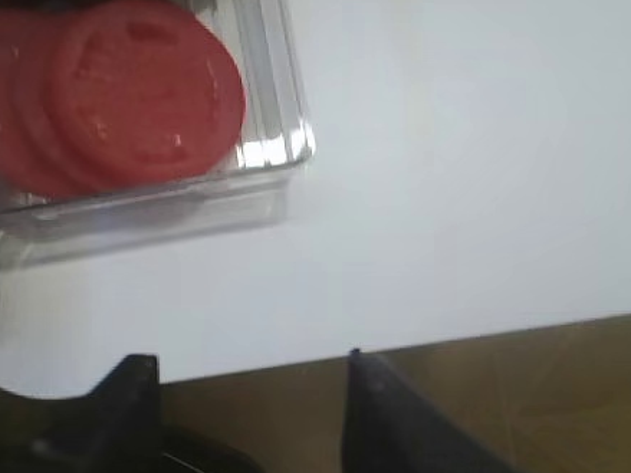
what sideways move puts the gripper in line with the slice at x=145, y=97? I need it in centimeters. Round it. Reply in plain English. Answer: Compared with the fingertips, the slice at x=145, y=97 sits off to the side by 4 centimeters left.
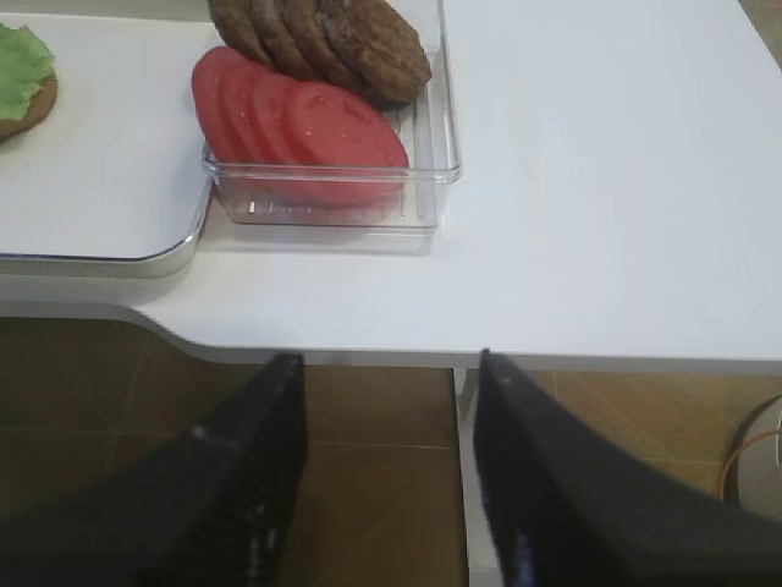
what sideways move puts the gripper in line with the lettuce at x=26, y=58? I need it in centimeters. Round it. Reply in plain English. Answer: Compared with the fingertips, the lettuce at x=26, y=58 sits off to the side by 23 centimeters left.
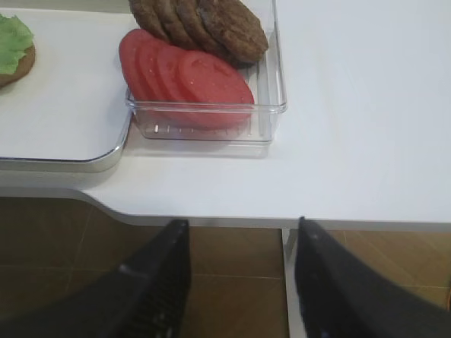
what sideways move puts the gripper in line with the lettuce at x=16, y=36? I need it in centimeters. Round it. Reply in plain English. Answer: Compared with the fingertips, the lettuce at x=16, y=36 sits off to the side by 23 centimeters left.
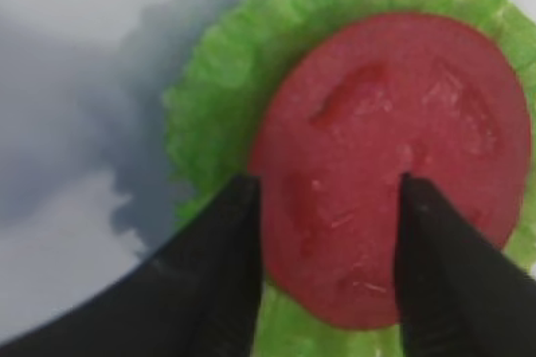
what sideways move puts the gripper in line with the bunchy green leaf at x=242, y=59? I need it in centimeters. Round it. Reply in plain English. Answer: Compared with the fingertips, the bunchy green leaf at x=242, y=59 sits off to the side by 2 centimeters left.
